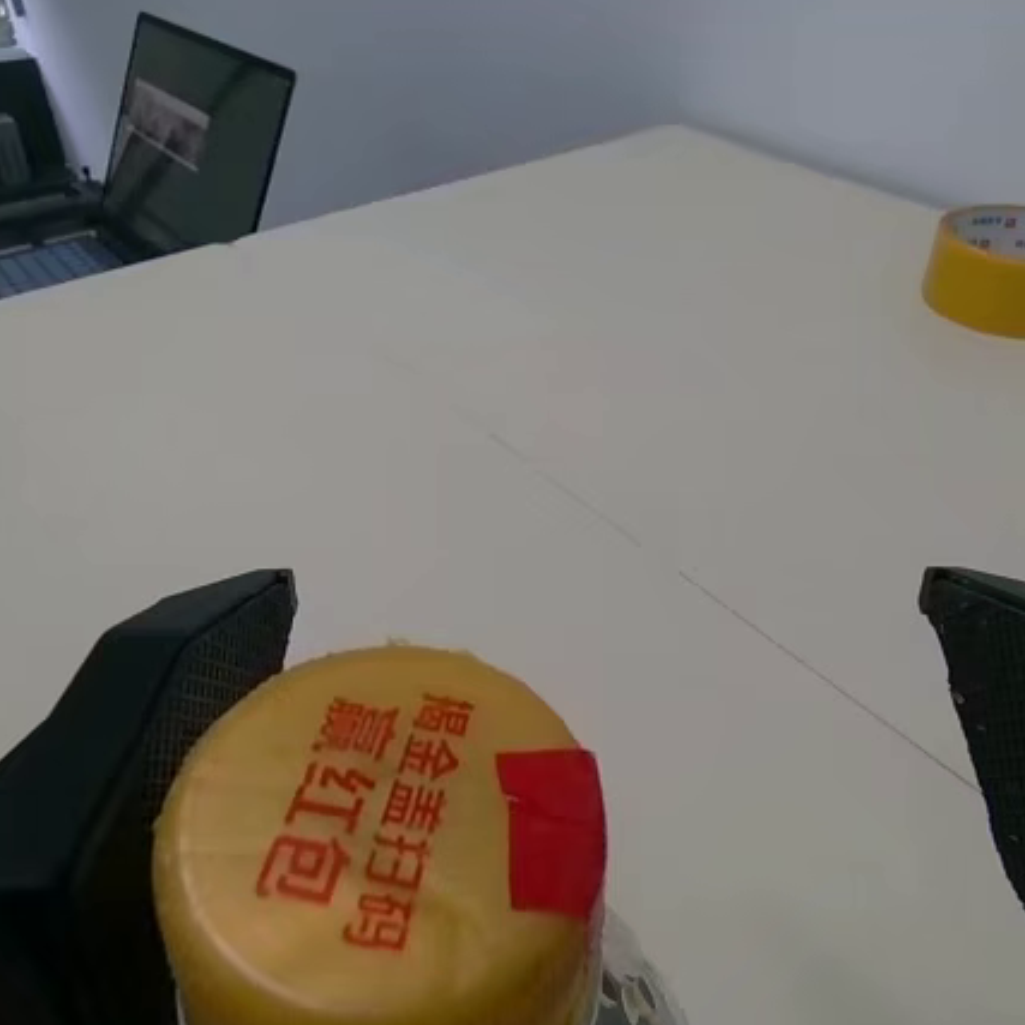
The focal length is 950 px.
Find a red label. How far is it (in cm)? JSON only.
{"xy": [550, 786], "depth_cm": 6.8}
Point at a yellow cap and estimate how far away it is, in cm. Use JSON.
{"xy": [351, 946], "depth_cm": 5.8}
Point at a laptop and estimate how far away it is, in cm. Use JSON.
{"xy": [202, 106], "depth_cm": 87.5}
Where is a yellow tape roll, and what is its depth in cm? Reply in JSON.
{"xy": [1014, 270], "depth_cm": 46.4}
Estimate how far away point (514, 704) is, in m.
0.073
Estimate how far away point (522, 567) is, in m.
0.324
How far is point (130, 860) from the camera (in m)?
0.066
